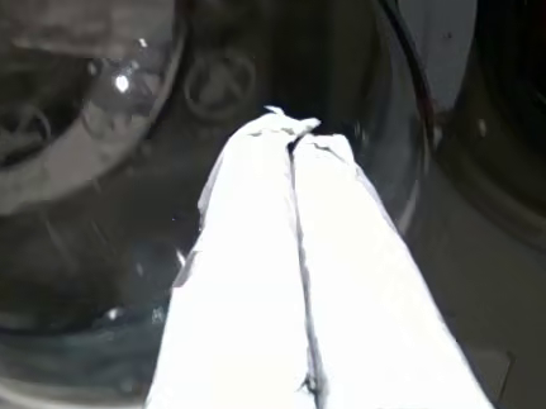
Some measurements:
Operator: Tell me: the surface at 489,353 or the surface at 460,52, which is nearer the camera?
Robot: Going with the surface at 460,52.
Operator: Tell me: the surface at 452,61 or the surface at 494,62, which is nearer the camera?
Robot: Going with the surface at 452,61.
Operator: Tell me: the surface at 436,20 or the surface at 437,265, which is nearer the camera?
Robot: Going with the surface at 436,20.
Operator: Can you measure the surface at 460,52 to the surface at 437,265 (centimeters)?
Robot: Around 28.3cm, point to point.
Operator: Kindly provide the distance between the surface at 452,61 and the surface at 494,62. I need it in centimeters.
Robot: roughly 11.3cm
